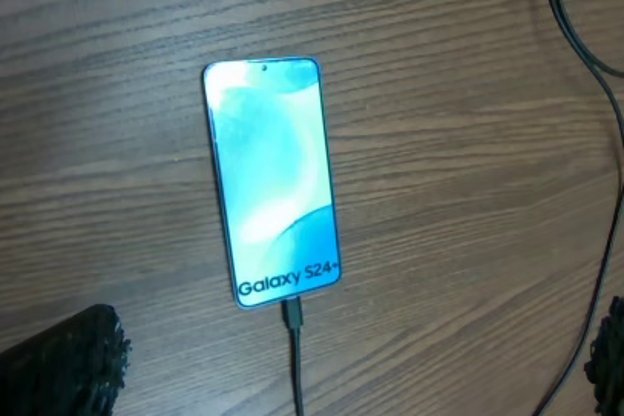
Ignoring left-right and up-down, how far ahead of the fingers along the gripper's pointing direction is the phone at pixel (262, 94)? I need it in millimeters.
approximately 231 mm
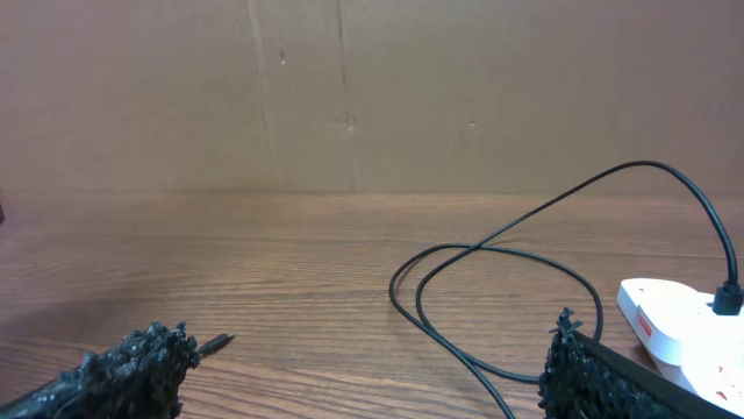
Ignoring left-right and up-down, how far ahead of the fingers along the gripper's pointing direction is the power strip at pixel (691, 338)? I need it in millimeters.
approximately 125 mm
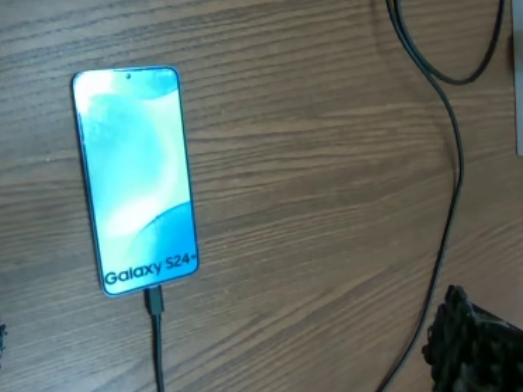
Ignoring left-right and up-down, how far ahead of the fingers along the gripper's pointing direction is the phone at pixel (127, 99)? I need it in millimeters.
approximately 231 mm
